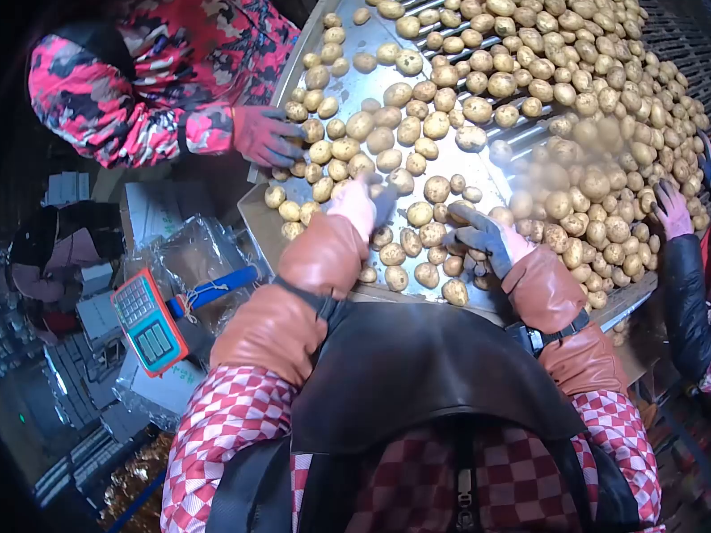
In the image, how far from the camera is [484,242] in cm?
35.6

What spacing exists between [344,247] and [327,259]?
0.027 meters

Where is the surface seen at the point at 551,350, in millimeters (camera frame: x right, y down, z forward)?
(260, 115, 288)

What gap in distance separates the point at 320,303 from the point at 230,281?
2.134 ft

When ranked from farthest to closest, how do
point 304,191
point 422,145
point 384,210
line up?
point 304,191 → point 422,145 → point 384,210

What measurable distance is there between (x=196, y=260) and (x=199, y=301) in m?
0.336

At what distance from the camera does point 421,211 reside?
0.479 meters

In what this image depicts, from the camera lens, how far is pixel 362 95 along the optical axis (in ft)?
1.622

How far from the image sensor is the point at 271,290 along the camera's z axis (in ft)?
1.115

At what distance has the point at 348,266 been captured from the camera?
1.205 feet

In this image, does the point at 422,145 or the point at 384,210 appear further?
the point at 422,145

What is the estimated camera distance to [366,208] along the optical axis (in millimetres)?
403

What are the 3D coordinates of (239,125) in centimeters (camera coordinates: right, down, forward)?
(-21.7, -25.0, 41.7)

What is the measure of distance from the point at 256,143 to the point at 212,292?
53.2 cm

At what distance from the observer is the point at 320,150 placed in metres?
0.506

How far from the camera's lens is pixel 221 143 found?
0.413 metres

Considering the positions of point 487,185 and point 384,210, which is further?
point 487,185

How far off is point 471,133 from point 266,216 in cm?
61.7

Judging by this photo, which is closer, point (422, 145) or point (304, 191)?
point (422, 145)

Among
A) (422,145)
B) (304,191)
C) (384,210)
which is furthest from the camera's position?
(304,191)

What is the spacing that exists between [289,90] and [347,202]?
327mm

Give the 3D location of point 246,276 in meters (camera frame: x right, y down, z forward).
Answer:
(-0.415, 0.037, 0.986)

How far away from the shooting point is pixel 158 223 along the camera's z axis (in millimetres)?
1148
